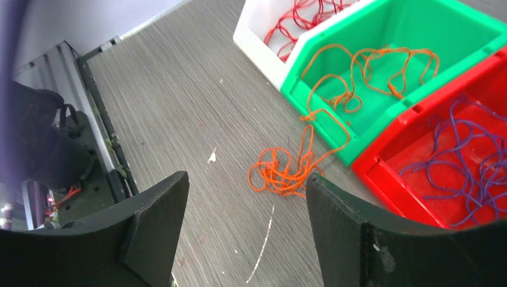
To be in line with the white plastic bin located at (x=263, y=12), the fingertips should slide 2.2 cm to the right.
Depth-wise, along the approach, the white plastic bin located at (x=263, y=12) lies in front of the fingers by 28.3 cm.
